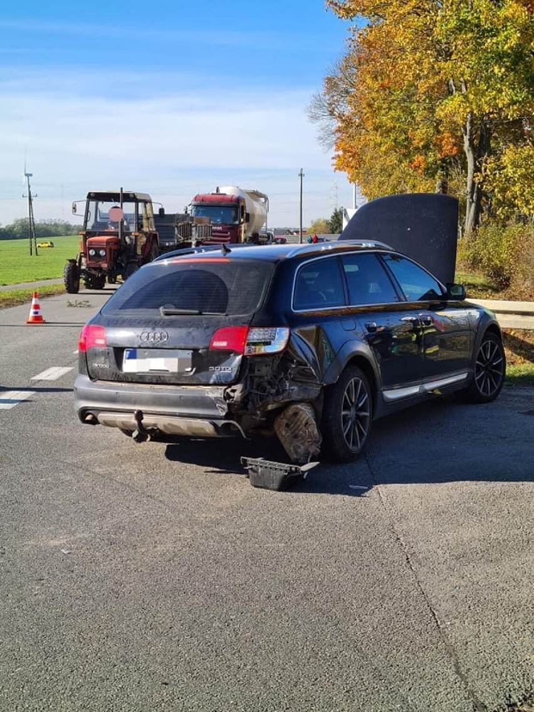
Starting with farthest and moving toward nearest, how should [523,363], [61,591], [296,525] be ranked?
[523,363]
[296,525]
[61,591]

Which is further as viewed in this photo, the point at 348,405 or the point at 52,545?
the point at 348,405

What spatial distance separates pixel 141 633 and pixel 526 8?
18.7 metres

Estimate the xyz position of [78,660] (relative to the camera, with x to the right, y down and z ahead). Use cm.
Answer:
(-77, 124, 357)

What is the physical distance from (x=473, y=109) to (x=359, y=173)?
2818 centimetres

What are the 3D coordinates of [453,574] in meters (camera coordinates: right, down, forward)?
(0.95, 1.12, 4.51)

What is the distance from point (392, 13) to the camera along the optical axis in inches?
990

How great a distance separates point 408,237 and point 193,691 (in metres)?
13.0

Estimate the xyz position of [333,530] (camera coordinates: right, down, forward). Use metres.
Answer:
(0.39, 1.03, 5.20)

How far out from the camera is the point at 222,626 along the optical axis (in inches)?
154

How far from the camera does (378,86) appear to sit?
31.2 metres

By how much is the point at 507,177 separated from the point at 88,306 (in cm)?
1141

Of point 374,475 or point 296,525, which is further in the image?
point 374,475

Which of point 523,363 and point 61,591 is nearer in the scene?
point 61,591

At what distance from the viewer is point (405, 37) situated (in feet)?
80.8

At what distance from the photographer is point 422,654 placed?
3615 mm

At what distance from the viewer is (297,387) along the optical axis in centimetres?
621

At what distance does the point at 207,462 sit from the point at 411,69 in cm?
2057

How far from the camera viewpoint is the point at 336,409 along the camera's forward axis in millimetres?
6508

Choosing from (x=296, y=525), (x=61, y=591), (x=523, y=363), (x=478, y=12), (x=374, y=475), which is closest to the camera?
(x=61, y=591)

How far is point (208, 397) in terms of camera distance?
606 centimetres

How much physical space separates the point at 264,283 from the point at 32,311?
12.1m

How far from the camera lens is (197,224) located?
111 feet
